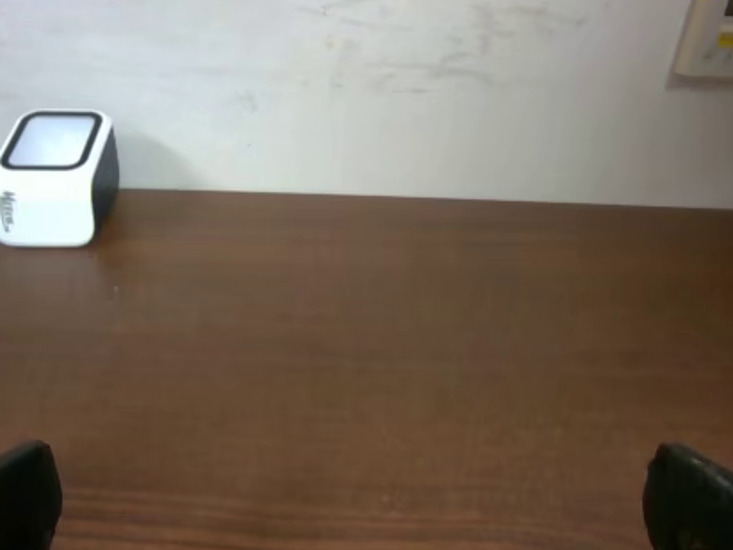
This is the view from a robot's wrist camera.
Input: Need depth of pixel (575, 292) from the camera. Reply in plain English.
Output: About 19.1 in.
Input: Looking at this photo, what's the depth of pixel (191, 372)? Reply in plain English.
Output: The camera is 14.4 in from pixel (191, 372).
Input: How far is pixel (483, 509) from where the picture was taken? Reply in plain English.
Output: 11.5 in from the camera.
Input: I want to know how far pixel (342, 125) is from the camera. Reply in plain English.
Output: I'd estimate 23.4 in.
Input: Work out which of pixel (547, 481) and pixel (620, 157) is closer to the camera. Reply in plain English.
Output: That would be pixel (547, 481).
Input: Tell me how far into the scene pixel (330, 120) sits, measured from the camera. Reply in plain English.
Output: It's 23.3 in away.
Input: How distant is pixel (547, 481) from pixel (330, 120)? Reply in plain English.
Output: About 16.2 in apart.
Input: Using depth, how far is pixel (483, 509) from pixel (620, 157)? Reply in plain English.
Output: 18.4 in
